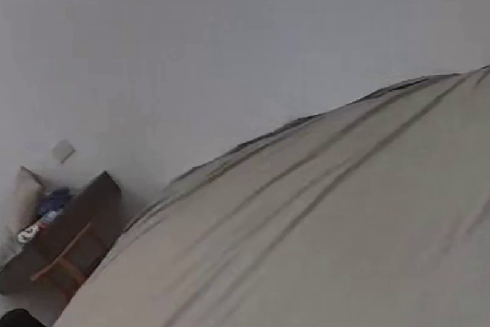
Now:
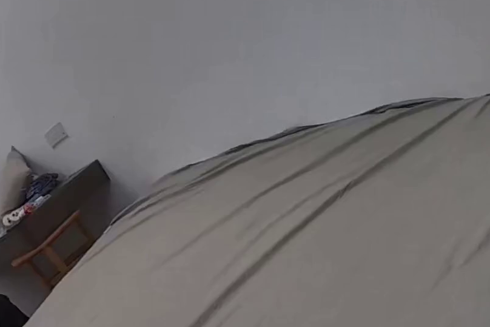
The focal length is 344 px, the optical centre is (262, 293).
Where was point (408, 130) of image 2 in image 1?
[406, 110]
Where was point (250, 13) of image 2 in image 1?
[238, 12]
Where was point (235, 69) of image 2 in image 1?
[230, 68]
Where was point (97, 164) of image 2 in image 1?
[106, 175]
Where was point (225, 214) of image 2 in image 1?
[230, 211]
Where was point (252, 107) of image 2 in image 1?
[251, 104]
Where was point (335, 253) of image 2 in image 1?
[337, 237]
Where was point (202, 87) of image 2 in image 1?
[200, 89]
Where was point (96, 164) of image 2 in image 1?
[105, 175]
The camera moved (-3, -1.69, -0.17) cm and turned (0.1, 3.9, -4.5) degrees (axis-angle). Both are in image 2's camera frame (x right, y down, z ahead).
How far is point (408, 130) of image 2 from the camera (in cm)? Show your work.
Same point in image 1: (406, 110)
Lens distortion: too large to triangulate
Depth ~ 86.4 cm
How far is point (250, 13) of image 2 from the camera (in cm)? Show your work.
Same point in image 1: (238, 12)
Lens distortion: too large to triangulate
Depth ~ 96.4 cm
